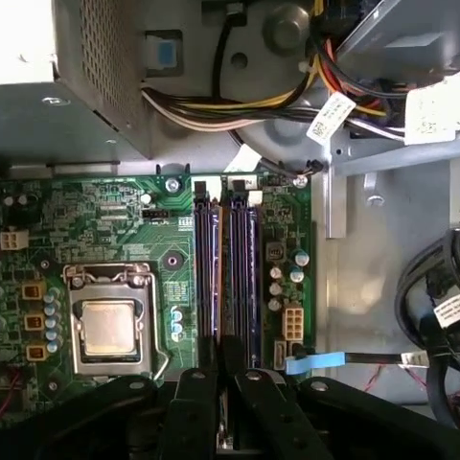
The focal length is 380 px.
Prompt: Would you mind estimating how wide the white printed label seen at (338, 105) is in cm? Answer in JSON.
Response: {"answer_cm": 1.3}

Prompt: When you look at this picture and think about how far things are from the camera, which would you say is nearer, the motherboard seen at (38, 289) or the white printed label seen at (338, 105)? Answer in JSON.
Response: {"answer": "white printed label"}

